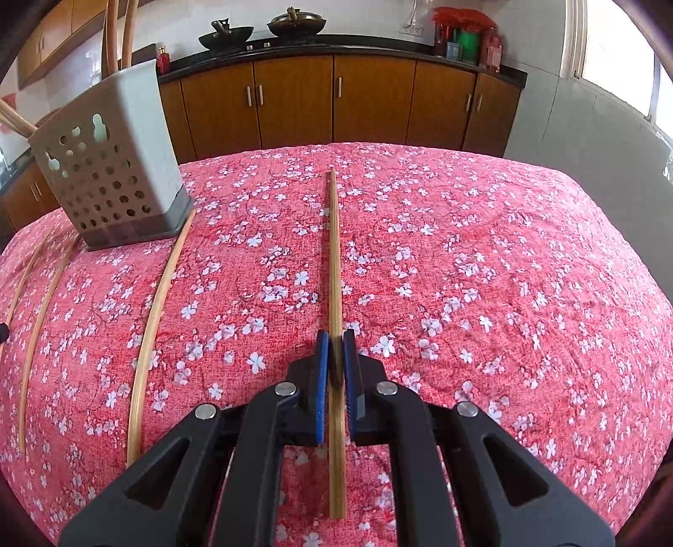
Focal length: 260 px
(1) I'd like to know which is nearer the camera: the point at (x=406, y=357) or the point at (x=282, y=227).
Solution: the point at (x=406, y=357)
(2) Please tell me the depth of the point at (x=294, y=323) as seen from the camera. No need to be exact.
Solution: 14 cm
(3) what is distance of the point at (x=417, y=358) to the camera
No need to be exact.
Solution: 12 cm
(4) The point at (x=335, y=380) is how far from the camera? No need to be exact.
Solution: 11 cm
